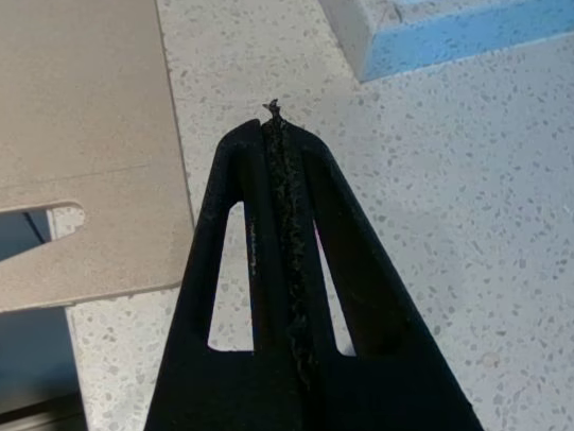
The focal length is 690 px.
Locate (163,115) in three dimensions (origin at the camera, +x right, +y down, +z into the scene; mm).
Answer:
(-61, -49, 331)

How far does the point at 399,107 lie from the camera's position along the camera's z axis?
352 millimetres

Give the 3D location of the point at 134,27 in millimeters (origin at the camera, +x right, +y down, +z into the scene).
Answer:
(-81, -99, 352)

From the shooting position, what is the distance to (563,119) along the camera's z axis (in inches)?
14.26

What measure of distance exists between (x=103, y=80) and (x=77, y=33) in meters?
0.034

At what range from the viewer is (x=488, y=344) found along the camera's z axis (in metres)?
0.303

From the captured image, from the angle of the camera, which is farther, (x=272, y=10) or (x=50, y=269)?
(x=272, y=10)

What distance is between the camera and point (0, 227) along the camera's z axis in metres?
0.306

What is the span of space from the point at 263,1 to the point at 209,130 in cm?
8.8

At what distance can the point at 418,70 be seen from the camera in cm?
36.3

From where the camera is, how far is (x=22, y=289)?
0.289m

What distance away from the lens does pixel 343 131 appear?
1.118 ft

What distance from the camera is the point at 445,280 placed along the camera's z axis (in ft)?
1.029

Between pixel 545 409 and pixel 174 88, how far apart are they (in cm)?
21.8

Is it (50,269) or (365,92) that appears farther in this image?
(365,92)

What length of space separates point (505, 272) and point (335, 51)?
0.138 meters

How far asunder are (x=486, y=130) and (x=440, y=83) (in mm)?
33

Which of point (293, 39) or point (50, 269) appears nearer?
point (50, 269)

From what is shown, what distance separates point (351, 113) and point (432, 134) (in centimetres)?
4.1

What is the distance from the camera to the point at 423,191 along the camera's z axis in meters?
0.332

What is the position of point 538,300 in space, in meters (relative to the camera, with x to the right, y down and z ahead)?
(0.108, 0.036, 0.316)
